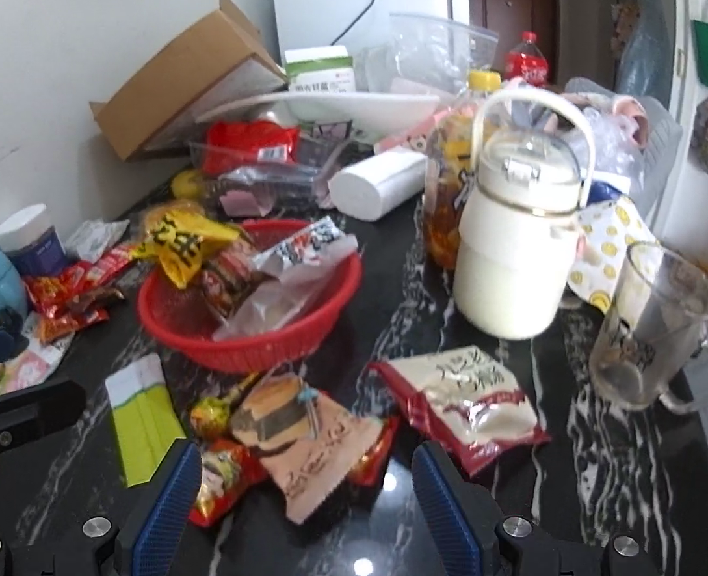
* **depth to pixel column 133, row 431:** 23.9cm
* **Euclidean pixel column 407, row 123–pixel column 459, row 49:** 16.2cm
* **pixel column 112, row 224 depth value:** 45.6cm
